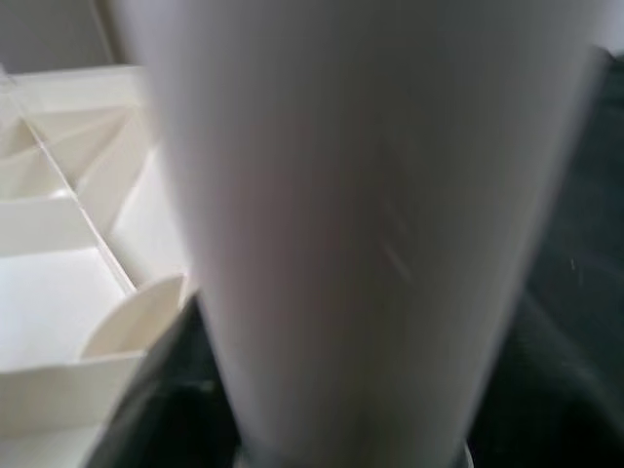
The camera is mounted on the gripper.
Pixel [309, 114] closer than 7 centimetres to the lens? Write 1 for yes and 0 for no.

1

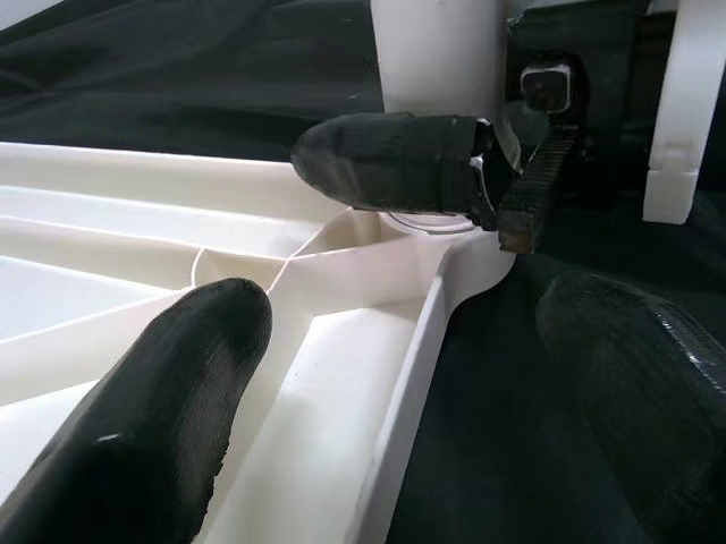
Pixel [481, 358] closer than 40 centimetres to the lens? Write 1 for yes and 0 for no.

1

